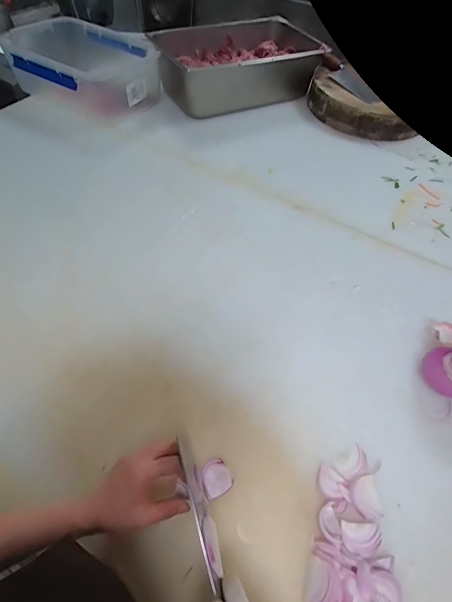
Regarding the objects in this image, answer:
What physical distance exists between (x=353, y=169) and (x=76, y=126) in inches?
32.20

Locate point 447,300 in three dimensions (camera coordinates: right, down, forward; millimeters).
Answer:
(439, -1, 620)

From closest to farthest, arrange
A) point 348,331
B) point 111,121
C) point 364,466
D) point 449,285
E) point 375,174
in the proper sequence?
point 364,466, point 348,331, point 449,285, point 375,174, point 111,121

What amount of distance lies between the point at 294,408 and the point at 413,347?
0.248 meters

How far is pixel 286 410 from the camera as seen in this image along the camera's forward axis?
0.503 m

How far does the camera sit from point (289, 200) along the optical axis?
0.750 metres

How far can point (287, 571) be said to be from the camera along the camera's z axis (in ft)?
1.305

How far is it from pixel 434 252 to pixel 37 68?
46.03 inches

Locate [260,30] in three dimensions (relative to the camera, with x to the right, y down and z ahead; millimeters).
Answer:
(116, -917, 1058)

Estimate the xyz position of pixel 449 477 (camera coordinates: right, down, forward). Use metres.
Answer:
(0.332, 0.263, 0.464)

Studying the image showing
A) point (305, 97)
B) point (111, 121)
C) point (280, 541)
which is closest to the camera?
point (280, 541)

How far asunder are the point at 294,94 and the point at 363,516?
120.4 centimetres

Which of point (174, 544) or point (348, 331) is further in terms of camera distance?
point (348, 331)

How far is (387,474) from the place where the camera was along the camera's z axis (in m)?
0.454

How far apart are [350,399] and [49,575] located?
1.438ft

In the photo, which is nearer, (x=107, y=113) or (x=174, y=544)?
(x=174, y=544)

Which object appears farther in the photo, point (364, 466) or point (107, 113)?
point (107, 113)

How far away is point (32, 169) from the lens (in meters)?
0.992

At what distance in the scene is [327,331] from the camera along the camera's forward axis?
57.5 cm

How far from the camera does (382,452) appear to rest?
1.540ft

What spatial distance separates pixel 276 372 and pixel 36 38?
49.71 inches

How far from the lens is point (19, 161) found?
0.959m

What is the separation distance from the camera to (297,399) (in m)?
0.512
